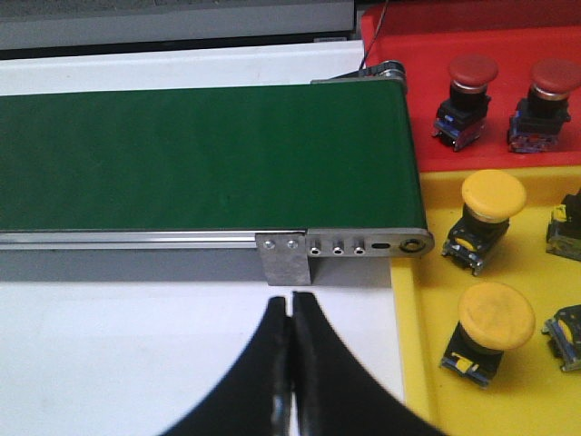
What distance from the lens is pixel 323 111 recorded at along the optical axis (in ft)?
1.166

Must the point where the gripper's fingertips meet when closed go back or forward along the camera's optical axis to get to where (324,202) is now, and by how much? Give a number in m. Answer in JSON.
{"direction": "forward", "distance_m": 0.184}

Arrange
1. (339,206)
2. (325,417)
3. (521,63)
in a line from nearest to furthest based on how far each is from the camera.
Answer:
(325,417), (339,206), (521,63)

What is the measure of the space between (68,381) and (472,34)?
52.2 centimetres

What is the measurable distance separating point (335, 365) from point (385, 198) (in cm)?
22.8

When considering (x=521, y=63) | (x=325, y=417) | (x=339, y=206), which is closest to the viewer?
(x=325, y=417)

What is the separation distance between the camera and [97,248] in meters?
0.311

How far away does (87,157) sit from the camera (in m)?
0.347

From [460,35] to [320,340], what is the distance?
1.689 feet

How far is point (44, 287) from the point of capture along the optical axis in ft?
1.196

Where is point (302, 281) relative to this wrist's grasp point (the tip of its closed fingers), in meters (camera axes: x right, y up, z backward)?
(0.009, -0.024, -0.221)

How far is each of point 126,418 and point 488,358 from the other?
23.2cm

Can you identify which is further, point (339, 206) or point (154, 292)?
point (154, 292)

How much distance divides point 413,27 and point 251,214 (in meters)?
0.346

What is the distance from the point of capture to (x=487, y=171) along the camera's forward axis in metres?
0.293

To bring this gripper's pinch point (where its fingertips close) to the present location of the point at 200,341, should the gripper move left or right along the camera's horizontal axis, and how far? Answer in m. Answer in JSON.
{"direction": "left", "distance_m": 0.066}

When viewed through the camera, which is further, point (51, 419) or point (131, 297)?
point (131, 297)

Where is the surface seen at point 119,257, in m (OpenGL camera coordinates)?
(-0.140, -0.042, -0.375)

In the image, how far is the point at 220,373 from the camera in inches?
12.16

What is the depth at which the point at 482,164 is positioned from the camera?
1.177 feet

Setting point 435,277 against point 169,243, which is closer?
point 169,243

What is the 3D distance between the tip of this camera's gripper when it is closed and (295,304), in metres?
0.014

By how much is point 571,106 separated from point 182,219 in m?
0.377

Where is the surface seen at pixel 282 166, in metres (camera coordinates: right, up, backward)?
(-0.003, 0.030, -0.324)

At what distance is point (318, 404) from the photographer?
6.8 cm

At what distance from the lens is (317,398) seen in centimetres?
6.9

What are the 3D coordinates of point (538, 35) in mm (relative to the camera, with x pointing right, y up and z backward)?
(279, 190, -500)
